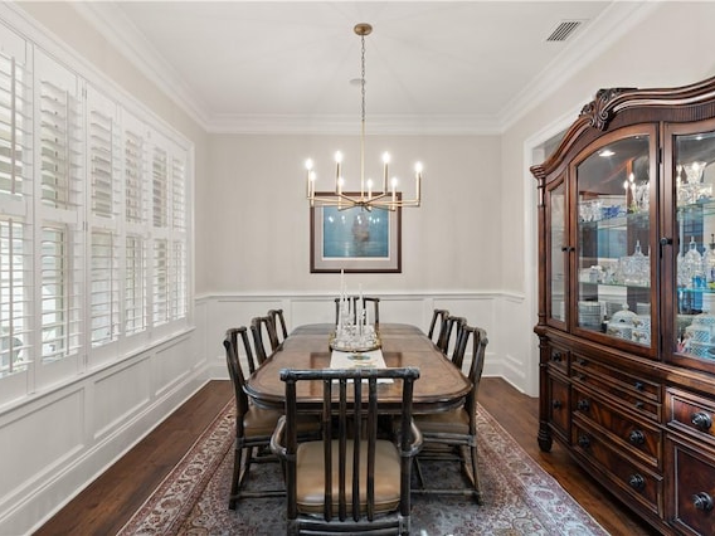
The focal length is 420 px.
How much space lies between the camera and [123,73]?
3.02 metres

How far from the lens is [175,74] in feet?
12.0

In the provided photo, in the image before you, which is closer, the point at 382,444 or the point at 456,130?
the point at 382,444

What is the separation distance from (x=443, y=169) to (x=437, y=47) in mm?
1792

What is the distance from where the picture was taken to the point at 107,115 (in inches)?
110

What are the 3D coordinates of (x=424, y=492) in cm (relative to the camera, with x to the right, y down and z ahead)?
(38, 125, 233)

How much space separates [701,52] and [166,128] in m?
3.82

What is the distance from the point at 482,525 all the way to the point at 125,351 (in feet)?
8.47

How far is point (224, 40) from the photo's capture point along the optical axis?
3107mm

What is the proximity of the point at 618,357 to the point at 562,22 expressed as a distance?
2282mm

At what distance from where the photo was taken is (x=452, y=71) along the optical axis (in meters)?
3.63

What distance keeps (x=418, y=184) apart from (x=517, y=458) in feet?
6.64

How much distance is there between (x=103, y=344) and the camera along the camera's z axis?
2.74 m

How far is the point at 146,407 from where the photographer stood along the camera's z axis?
330cm

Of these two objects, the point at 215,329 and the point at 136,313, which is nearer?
the point at 136,313

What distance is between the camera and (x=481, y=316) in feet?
16.1

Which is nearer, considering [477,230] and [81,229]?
[81,229]

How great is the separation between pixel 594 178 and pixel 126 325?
3.28 m

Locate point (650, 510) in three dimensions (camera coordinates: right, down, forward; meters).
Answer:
(1.36, 1.12, 1.94)

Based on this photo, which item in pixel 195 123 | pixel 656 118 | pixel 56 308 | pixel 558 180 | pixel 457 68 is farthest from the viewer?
pixel 195 123

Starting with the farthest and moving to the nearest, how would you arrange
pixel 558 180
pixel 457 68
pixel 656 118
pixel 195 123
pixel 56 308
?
pixel 195 123
pixel 457 68
pixel 558 180
pixel 56 308
pixel 656 118

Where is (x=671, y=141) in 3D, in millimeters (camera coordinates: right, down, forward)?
(1395, -562, 1856)

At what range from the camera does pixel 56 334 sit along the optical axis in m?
2.31
